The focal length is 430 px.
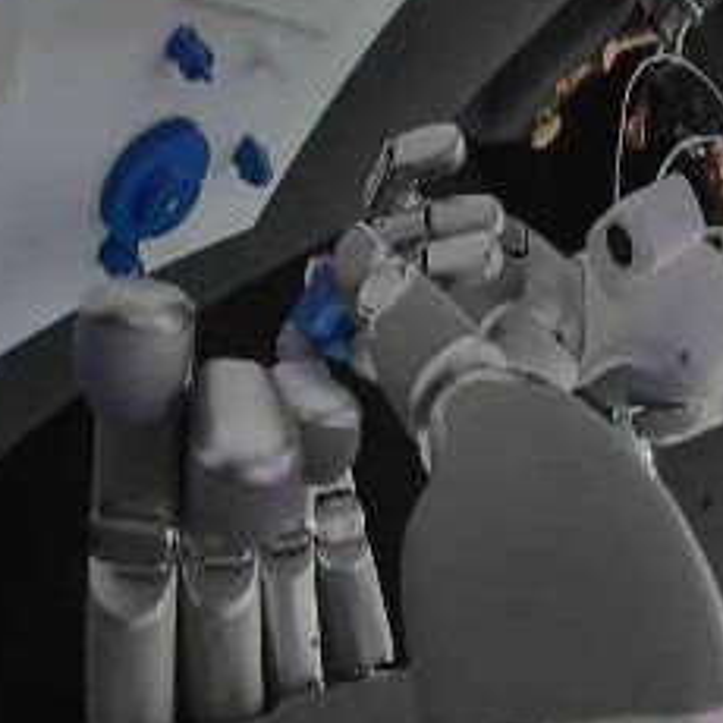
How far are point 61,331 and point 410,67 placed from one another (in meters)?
0.328

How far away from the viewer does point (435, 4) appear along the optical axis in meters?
0.288

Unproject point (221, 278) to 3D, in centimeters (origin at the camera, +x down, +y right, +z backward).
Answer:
(-6.9, -14.2, -41.9)

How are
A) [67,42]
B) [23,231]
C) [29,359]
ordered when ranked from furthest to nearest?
[29,359], [23,231], [67,42]

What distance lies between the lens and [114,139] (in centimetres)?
16.1

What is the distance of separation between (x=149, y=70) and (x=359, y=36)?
152 millimetres

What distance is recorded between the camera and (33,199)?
0.463 ft

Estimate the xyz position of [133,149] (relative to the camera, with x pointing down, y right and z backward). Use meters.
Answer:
(-0.078, -0.102, -0.171)

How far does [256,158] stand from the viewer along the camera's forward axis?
0.248 metres

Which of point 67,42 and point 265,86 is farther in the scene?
point 265,86

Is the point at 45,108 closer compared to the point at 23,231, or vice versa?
the point at 45,108

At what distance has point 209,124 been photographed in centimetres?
20.9

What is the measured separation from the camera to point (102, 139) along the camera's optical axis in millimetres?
154

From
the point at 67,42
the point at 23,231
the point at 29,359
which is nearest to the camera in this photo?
the point at 67,42

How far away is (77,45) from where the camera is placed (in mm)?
112

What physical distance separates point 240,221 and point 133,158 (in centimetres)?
17.4

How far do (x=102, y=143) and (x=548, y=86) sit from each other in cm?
150.5

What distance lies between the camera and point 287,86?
241 mm

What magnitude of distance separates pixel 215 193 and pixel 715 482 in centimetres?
241.9

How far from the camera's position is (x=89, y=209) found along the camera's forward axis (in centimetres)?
17.7

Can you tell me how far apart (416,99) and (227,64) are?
313 millimetres

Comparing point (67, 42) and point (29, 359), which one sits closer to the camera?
point (67, 42)

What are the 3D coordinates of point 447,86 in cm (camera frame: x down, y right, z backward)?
(-27.6, 10.2, -48.5)
